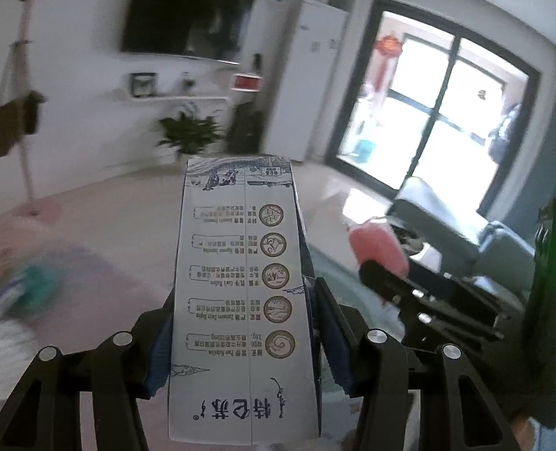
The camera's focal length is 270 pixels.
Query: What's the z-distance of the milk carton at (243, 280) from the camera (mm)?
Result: approx. 105mm
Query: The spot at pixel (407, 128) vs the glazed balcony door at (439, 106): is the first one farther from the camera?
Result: yes
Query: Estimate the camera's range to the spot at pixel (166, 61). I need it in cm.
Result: approx. 144.5cm
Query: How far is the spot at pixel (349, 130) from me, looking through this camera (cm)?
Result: approx. 294.1cm
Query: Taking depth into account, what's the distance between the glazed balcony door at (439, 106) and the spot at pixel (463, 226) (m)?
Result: approx. 1.380m
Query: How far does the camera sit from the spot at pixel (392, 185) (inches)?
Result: approx. 111.7in
